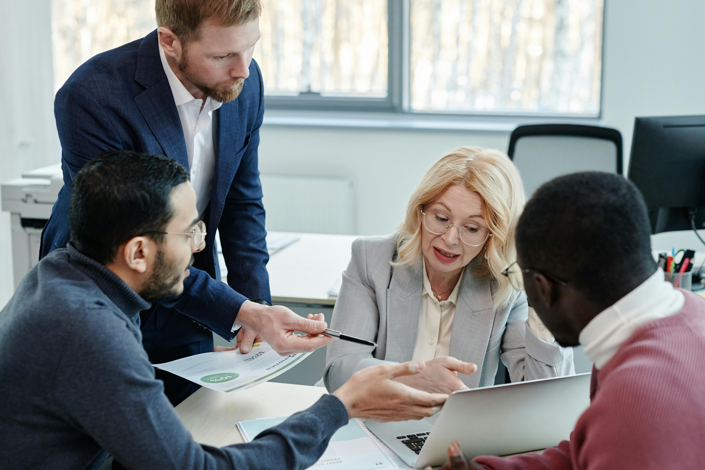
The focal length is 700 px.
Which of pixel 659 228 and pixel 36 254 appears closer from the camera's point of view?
pixel 659 228

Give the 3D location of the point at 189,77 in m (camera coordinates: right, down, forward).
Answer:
(-0.36, -0.35, 1.56)

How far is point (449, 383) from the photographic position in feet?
4.64

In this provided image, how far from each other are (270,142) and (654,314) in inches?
146

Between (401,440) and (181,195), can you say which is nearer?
(181,195)

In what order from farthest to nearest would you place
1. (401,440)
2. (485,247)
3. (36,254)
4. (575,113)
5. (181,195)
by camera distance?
(575,113) → (36,254) → (485,247) → (401,440) → (181,195)

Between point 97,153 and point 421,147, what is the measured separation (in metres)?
2.90

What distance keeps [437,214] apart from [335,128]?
103 inches

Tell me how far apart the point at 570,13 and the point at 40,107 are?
3.21 metres

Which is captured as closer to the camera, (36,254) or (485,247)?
(485,247)

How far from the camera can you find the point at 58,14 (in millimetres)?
4895

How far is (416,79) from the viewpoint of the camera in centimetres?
449

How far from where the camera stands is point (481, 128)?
4155mm

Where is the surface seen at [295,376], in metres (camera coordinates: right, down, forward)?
(-0.21, 0.52, 2.58)

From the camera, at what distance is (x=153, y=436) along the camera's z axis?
1015 mm

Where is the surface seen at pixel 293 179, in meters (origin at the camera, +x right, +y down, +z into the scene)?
(-0.37, -0.35, 4.35)

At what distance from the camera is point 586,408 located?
952mm

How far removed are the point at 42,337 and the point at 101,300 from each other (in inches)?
4.1

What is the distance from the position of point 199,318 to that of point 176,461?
2.10 feet

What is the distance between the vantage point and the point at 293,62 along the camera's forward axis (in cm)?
467

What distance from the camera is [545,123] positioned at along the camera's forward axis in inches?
122

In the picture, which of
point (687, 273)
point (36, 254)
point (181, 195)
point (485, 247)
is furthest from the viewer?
point (36, 254)

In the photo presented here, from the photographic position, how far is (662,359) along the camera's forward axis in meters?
0.86
